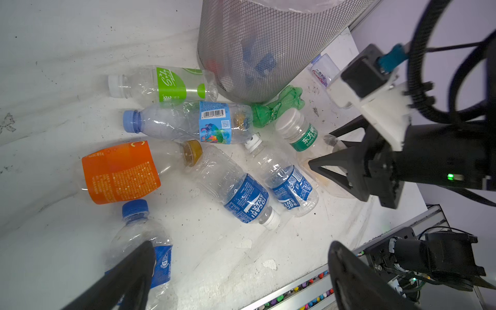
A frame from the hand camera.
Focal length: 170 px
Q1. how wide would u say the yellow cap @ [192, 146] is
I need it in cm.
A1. For the yellow cap @ [192, 146], the width is 3.0 centimeters.

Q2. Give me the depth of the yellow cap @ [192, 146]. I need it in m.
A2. Looking through the camera, the yellow cap @ [192, 146] is about 0.273 meters away.

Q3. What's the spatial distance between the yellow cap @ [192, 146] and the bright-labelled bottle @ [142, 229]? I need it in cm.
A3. A straight line from the yellow cap @ [192, 146] to the bright-labelled bottle @ [142, 229] would be 12.5 centimeters long.

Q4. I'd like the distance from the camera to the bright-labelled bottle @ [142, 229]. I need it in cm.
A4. The bright-labelled bottle @ [142, 229] is at a depth of 23.3 centimeters.

